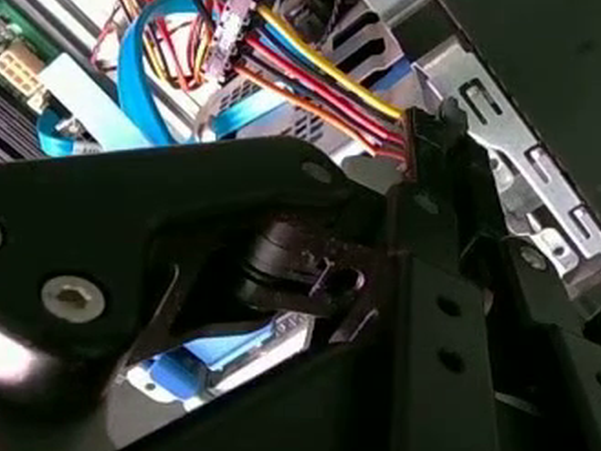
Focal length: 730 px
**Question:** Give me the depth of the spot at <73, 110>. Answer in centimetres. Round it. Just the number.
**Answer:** 13

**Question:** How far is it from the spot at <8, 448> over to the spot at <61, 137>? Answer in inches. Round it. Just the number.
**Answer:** 9

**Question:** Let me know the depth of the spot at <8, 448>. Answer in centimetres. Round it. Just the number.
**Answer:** 7

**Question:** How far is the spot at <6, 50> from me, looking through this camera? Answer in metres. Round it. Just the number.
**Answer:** 0.32

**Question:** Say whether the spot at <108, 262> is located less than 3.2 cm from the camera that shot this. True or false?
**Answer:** false

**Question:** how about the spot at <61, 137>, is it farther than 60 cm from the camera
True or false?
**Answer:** false

